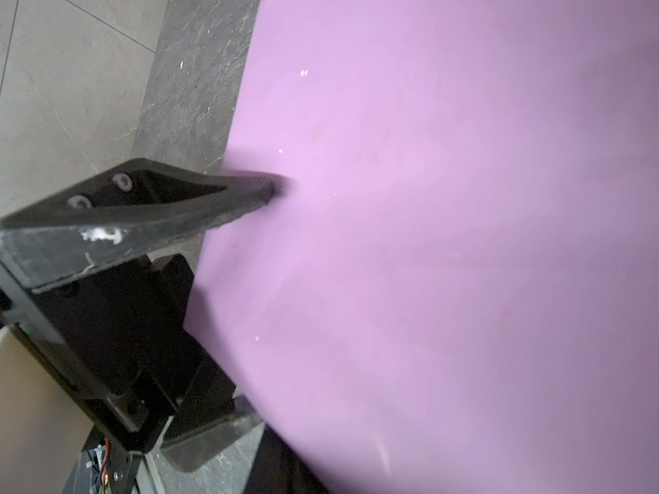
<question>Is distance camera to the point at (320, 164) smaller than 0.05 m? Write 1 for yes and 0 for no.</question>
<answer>0</answer>
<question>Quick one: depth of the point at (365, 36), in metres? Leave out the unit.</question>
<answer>0.070</answer>
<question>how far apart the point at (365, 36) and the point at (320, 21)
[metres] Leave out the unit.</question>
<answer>0.022</answer>
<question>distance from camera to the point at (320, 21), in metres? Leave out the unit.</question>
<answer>0.084</answer>
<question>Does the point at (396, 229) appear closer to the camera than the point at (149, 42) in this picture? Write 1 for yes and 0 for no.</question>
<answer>1</answer>
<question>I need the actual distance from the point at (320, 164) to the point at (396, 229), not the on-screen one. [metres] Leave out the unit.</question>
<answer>0.028</answer>
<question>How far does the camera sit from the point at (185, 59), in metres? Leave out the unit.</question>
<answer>0.369</answer>
